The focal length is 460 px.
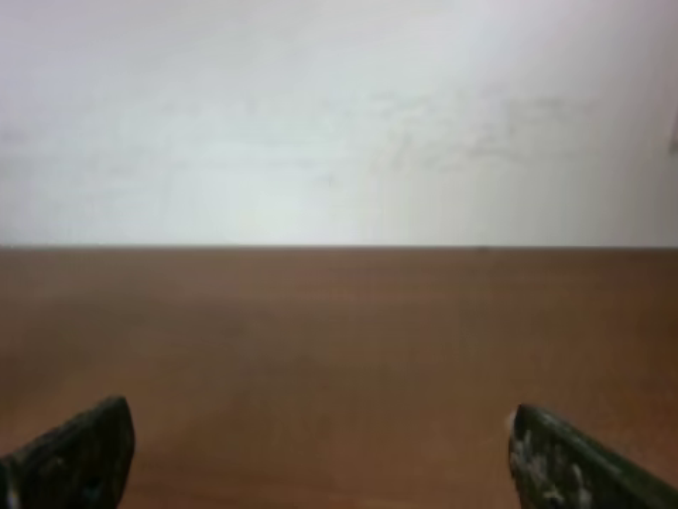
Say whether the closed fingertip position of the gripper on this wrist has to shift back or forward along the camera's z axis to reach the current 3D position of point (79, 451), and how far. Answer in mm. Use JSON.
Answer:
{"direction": "back", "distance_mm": 22}

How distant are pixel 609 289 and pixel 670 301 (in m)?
0.058

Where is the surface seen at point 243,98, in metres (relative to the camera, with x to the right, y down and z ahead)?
(-0.123, -0.200, 0.584)

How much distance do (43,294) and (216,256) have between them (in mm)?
226

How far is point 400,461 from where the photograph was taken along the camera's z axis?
33.7 centimetres

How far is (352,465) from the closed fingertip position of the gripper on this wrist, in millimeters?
268

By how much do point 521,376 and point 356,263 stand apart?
0.268 meters

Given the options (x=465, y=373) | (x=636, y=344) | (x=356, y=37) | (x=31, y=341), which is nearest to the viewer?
(x=465, y=373)

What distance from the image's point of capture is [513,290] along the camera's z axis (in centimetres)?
54.2

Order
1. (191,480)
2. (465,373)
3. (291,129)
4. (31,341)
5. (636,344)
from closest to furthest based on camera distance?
1. (191,480)
2. (465,373)
3. (636,344)
4. (31,341)
5. (291,129)

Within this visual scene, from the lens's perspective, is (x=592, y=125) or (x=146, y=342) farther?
(x=592, y=125)

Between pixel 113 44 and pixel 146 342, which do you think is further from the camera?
pixel 113 44

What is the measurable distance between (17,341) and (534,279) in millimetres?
598

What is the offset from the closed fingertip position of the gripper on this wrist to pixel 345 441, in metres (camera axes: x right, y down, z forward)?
(0.008, 0.110, 0.260)

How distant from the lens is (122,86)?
589 millimetres

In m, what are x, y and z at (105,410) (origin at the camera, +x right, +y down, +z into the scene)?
(-0.043, 0.029, 0.083)

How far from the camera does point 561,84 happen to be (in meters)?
0.545

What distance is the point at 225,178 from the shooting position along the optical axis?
0.635m

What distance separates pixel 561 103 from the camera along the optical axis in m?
0.554

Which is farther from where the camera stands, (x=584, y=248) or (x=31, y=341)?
(x=584, y=248)

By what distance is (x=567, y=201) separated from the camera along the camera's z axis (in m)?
0.607

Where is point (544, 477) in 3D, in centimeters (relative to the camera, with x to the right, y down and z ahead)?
(3.7, 4.0, 8.2)

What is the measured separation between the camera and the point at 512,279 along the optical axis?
1.854ft

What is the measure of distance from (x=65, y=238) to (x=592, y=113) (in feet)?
2.496

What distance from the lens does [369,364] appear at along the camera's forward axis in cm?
43.6

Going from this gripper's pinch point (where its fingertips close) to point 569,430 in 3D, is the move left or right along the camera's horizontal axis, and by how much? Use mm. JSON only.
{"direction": "right", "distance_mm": 42}

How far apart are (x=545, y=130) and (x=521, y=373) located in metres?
0.315
